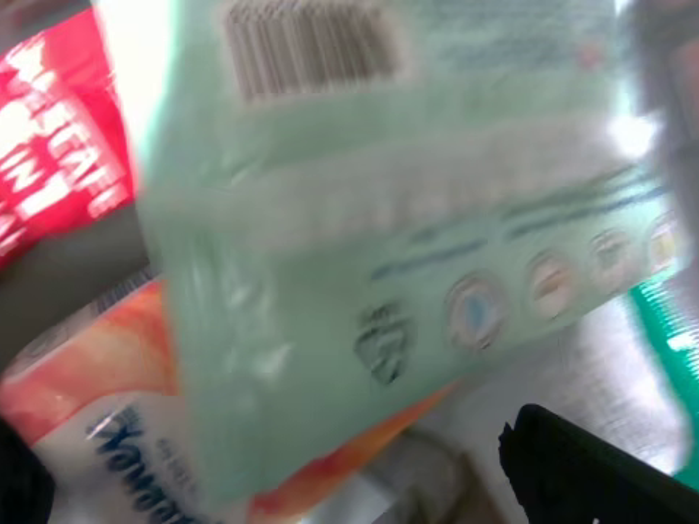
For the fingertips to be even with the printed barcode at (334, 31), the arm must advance 2.5 centimeters.
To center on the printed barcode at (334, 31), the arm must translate right.
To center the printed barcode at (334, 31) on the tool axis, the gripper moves 1.0 centimeters to the right and 7.2 centimeters up.
